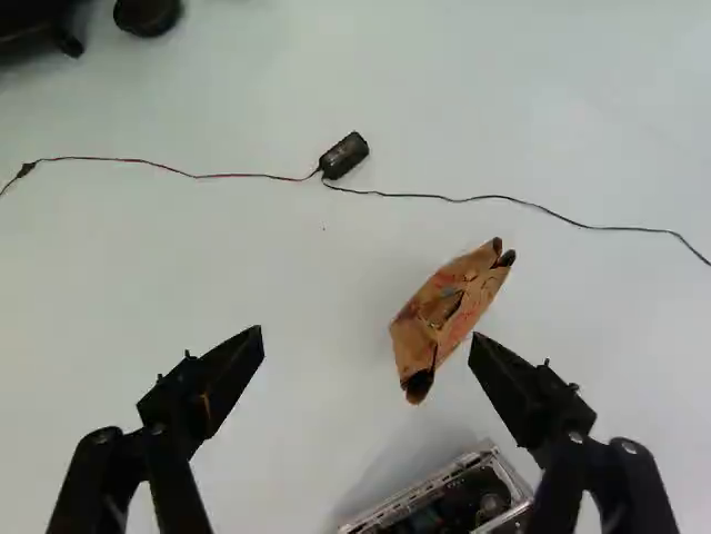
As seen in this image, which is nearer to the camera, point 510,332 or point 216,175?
point 510,332

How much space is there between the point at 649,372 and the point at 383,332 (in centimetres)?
79.3

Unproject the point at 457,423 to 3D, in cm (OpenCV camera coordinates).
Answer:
(27.8, 43.9, 79.0)

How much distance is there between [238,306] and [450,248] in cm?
75.3

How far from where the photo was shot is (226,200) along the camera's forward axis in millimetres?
996

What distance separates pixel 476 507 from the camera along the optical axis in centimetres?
62.4

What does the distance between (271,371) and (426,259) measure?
63.0 centimetres

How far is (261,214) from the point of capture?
3.196ft

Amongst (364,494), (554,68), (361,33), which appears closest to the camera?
(364,494)

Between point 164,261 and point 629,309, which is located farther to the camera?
point 164,261

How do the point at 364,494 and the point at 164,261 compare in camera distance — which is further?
the point at 164,261

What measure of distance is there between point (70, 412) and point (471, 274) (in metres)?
1.42

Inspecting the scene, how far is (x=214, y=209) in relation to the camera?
995 mm

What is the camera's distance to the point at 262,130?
1.03 meters

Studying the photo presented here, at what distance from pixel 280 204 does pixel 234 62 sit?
26.73 inches

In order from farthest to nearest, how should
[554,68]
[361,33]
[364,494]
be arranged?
[361,33] > [554,68] > [364,494]

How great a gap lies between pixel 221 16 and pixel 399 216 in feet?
4.02

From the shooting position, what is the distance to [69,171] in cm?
109.0

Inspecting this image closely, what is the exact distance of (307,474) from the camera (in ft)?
2.65

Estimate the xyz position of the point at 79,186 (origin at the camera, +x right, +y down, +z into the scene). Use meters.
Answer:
(-1.178, -0.371, 1.072)

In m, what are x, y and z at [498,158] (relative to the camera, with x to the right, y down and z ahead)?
(0.468, -0.411, 0.924)

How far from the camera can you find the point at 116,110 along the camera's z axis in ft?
3.67

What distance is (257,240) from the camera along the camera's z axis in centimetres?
95.9
